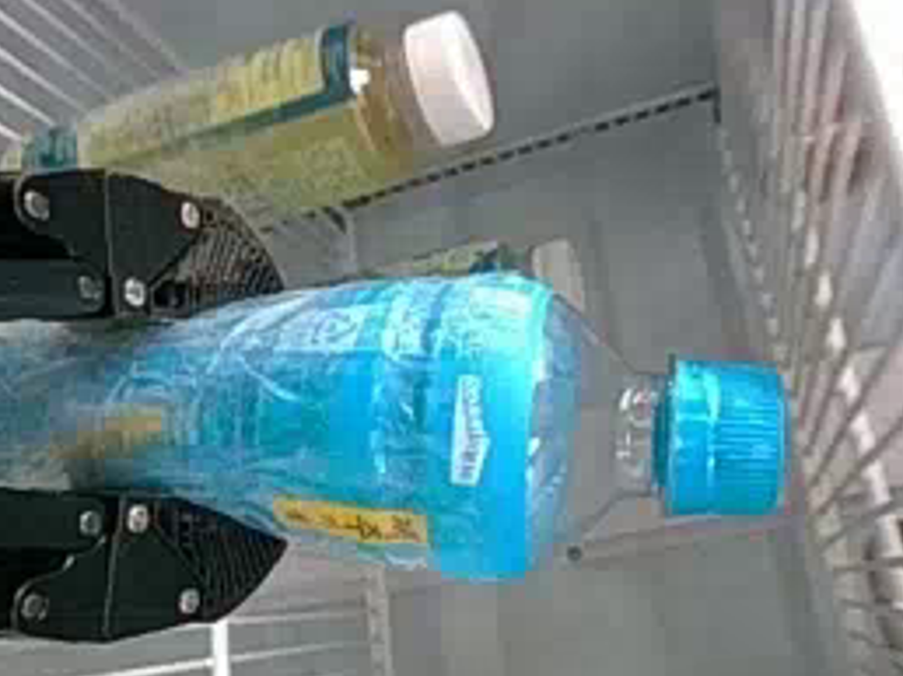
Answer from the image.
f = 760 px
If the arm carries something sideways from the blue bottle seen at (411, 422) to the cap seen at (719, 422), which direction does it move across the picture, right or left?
Right.
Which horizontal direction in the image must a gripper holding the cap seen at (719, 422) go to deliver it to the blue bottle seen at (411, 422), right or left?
Left.
